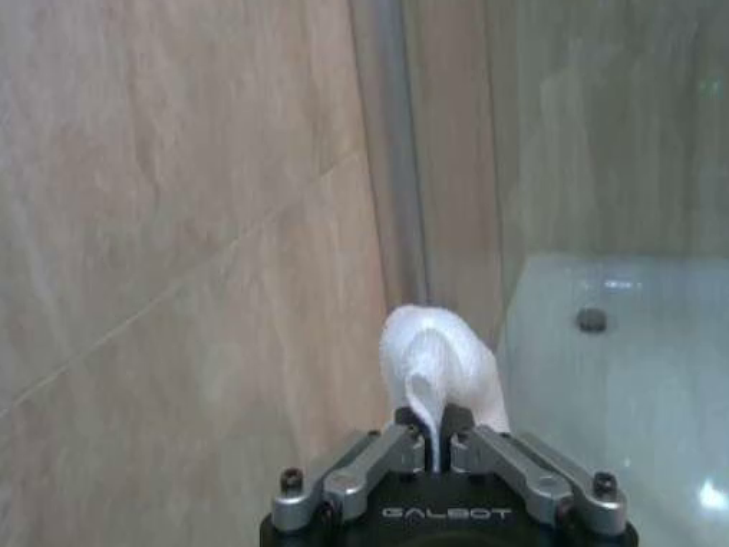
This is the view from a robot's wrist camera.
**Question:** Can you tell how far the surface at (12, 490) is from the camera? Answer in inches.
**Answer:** 8.1in.

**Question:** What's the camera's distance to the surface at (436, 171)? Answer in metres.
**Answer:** 0.501m.

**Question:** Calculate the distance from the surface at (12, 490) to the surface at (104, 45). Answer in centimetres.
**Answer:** 15.0cm.

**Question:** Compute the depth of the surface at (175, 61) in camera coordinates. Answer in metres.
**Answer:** 0.261m.

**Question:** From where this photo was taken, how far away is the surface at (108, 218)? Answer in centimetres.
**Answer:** 23.4cm.

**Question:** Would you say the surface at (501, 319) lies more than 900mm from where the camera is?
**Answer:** No.

